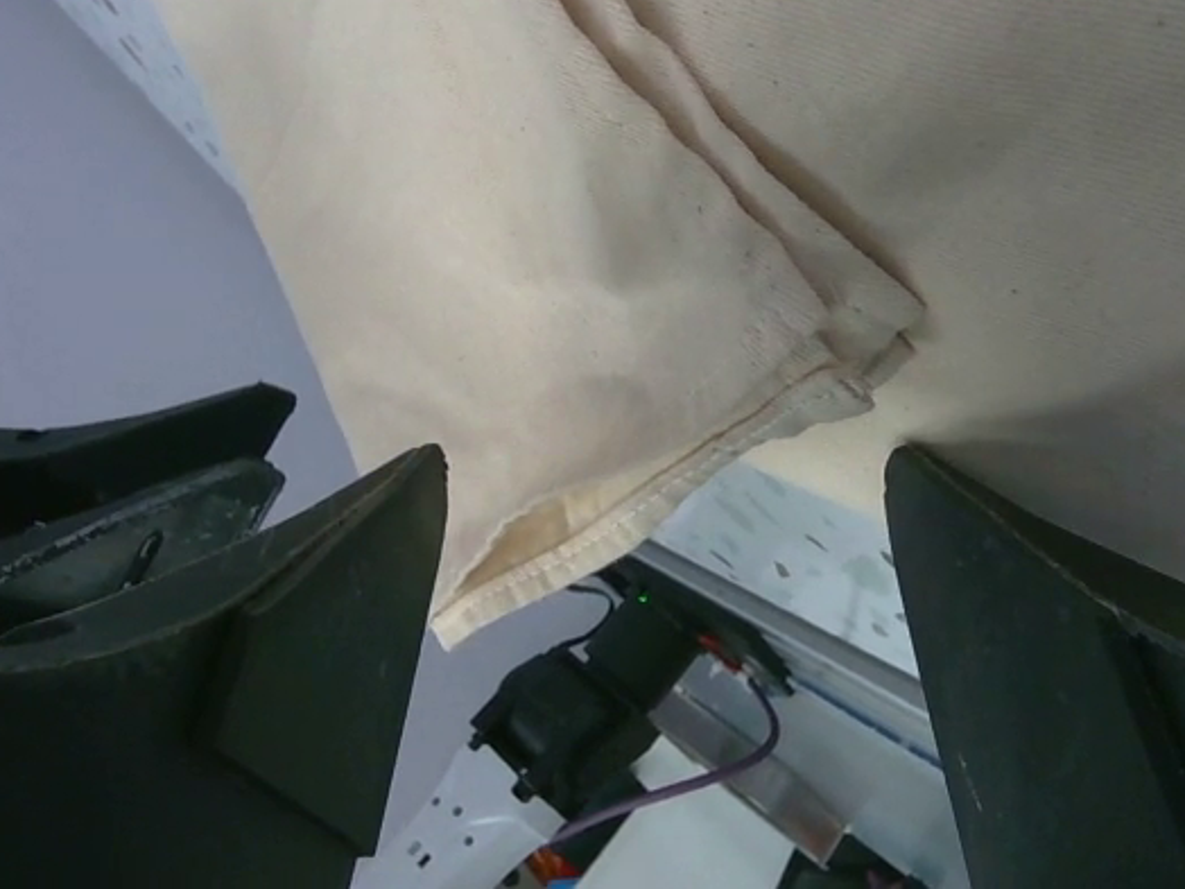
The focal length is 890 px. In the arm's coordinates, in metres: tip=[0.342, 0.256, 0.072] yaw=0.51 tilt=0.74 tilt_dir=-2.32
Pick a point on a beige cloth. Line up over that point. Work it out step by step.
Beige cloth: pixel (1050, 46)
Where the gripper would land: (665, 467)
Offset right in the image ≈ 0.020 m
Offset up in the image ≈ 0.081 m
Image right, in the arm's axes = (cos(yaw), sin(yaw)) = (cos(0.51), sin(0.51)) = (0.873, 0.488)
Image up, in the arm's axes = (-sin(yaw), cos(yaw)) = (-0.488, 0.873)
Move = offset right × image right + offset up × image up = 0.020 × (0.873, 0.488) + 0.081 × (-0.488, 0.873) = (-0.022, 0.080) m
New position = tip + move = (0.342, 0.256) + (-0.022, 0.080) = (0.320, 0.336) m
Length of the move = √((-0.022)² + 0.080²) = 0.083 m
Already lined up (within 0.02 m)? 0.083 ≥ 0.02, so no
